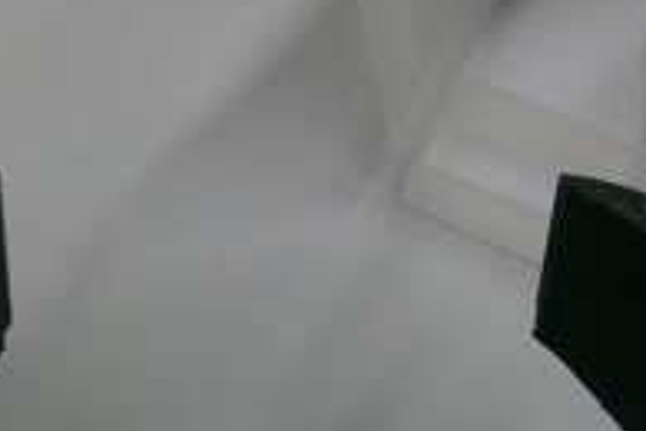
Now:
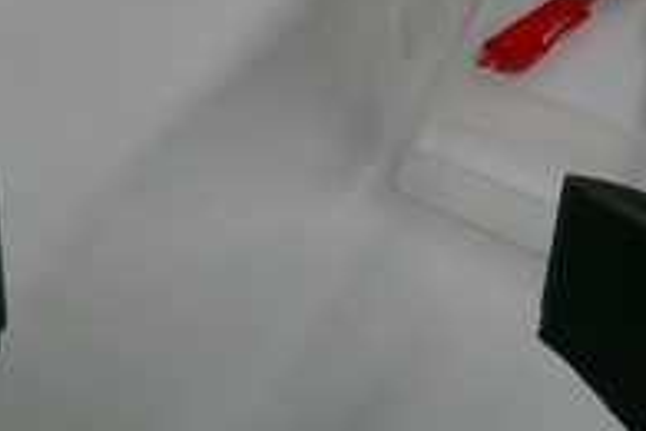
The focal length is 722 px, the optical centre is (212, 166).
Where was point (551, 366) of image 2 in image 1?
[549, 369]
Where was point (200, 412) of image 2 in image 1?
[208, 420]
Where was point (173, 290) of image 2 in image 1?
[182, 300]
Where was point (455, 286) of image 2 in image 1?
[458, 298]
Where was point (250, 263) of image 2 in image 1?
[257, 275]
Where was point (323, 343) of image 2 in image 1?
[327, 353]
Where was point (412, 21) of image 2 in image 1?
[414, 39]
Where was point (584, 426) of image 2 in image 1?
out of view
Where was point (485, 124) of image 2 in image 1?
[489, 137]
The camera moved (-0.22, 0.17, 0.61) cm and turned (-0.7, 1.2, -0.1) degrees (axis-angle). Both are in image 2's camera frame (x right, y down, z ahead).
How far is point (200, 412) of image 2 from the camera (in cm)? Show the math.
Match in image 1: (208, 420)
Lens distortion: small
Corrected for the turn = (208, 420) rotated by (0.7, -1.2, 0.1) degrees = (192, 410)
Shift in x = 192 − 200 = -8 px, too small to triangulate
Depth by eye ≈ 17.1 cm
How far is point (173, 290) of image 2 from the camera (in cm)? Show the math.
Match in image 1: (182, 300)
Lens distortion: small
Corrected for the turn = (182, 300) rotated by (0.7, -1.2, 0.1) degrees = (167, 291)
Shift in x = 167 − 173 = -6 px, too small to triangulate
Depth by eye ≈ 19.0 cm
